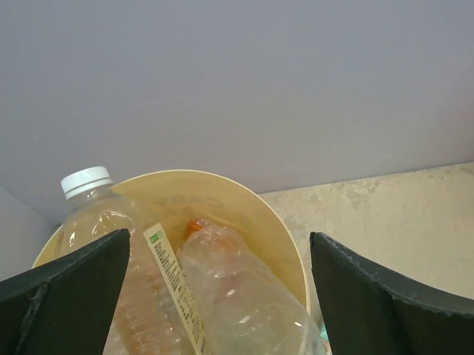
If the white-capped bottle at pixel 87,187 were shoved to the right across the picture, would it head toward the edge or the middle?
A. the edge B. the middle
B. the middle
Would an arrow drawn from the gripper pointing toward the white-capped bottle at pixel 87,187 aim to the right or left?
A. left B. right
A. left
